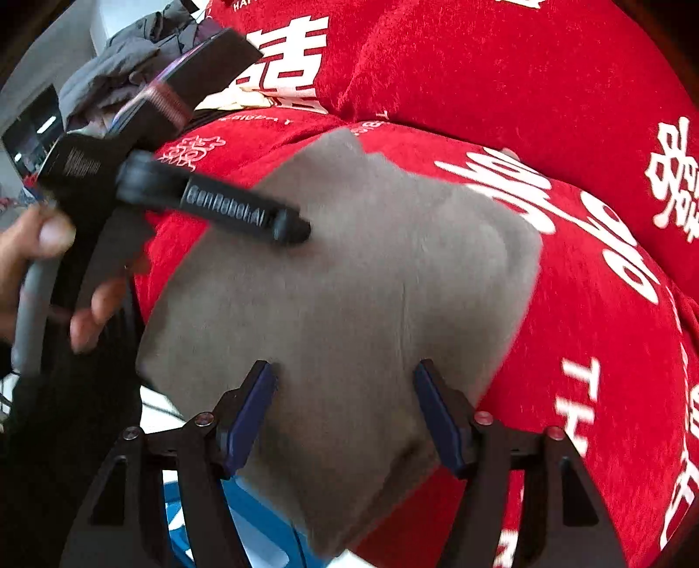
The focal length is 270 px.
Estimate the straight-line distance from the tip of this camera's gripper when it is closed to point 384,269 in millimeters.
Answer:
57

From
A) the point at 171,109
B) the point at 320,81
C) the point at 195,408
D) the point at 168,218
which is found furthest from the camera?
the point at 320,81

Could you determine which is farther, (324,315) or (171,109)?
(324,315)

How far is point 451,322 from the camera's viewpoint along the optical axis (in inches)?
4.75

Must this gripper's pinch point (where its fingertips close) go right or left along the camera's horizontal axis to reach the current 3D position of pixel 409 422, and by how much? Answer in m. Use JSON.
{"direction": "right", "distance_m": 0.026}

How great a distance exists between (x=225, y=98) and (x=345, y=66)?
14.57 inches

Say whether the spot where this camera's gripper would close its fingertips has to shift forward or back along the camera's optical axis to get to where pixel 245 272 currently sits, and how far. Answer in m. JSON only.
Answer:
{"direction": "forward", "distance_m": 0.023}

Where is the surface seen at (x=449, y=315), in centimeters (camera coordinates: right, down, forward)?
(5.1, 0.9, 12.2)

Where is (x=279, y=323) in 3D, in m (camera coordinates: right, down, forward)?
(-0.032, 0.013, 0.133)

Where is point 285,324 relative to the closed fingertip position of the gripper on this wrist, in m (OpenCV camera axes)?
(-0.030, -0.023, 0.003)

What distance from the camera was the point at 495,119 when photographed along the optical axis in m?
0.303

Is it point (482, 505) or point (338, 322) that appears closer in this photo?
point (482, 505)

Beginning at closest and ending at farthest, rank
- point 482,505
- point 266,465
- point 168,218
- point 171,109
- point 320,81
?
point 482,505 < point 171,109 < point 266,465 < point 168,218 < point 320,81

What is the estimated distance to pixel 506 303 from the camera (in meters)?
0.120

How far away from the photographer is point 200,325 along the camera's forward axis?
146 mm

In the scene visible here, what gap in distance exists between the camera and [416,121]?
1.313 ft

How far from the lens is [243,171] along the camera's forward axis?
0.338 metres

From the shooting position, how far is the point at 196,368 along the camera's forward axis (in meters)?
0.137

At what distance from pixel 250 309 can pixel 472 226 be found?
0.146m

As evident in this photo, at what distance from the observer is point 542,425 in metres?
0.120

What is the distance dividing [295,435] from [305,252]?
99 mm

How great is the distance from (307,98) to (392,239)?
56.8 centimetres

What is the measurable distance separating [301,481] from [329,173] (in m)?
0.217

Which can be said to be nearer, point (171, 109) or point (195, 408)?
point (171, 109)

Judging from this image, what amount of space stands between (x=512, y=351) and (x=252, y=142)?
52.0cm

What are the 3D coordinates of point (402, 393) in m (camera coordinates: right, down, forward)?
(0.025, 0.041, 0.108)

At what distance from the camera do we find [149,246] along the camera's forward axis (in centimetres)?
29.4
